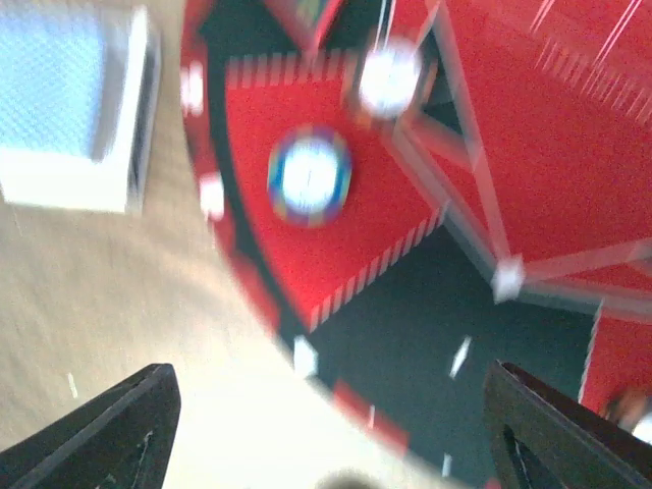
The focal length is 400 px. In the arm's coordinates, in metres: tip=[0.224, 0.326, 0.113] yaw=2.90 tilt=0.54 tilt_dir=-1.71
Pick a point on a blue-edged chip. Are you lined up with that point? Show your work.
Blue-edged chip: pixel (309, 178)
Going straight down, the gripper lands at: (342, 333)
Error right in the image ~ -0.016 m
Error up in the image ~ 0.075 m
Image right, in the arm's axes = (cos(yaw), sin(yaw)) = (cos(2.90), sin(2.90)) = (-0.971, 0.239)
Image up, in the arm's axes = (-sin(yaw), cos(yaw)) = (-0.239, -0.971)
Move = error right * image right + error up * image up = -0.016 * (-0.971, 0.239) + 0.075 * (-0.239, -0.971) = (-0.002, -0.077) m
New position = tip + move = (0.224, 0.326) + (-0.002, -0.077) = (0.222, 0.249) m
Length of the move = sqrt((-0.002)**2 + (-0.077)**2) = 0.077 m
Lined up (within 0.02 m)? 0.077 >= 0.02, so no
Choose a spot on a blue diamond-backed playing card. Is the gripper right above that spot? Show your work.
Blue diamond-backed playing card: pixel (51, 55)
Going straight down, the gripper lands at: (342, 333)
Error right in the image ~ -0.130 m
Error up in the image ~ 0.127 m
Image right, in the arm's axes = (cos(yaw), sin(yaw)) = (cos(2.90), sin(2.90)) = (-0.971, 0.239)
Image up, in the arm's axes = (-sin(yaw), cos(yaw)) = (-0.239, -0.971)
Move = error right * image right + error up * image up = -0.130 * (-0.971, 0.239) + 0.127 * (-0.239, -0.971) = (0.096, -0.154) m
New position = tip + move = (0.224, 0.326) + (0.096, -0.154) = (0.320, 0.172) m
Length of the move = sqrt(0.096**2 + (-0.154)**2) = 0.181 m
Lined up (within 0.02 m)? 0.181 >= 0.02, so no
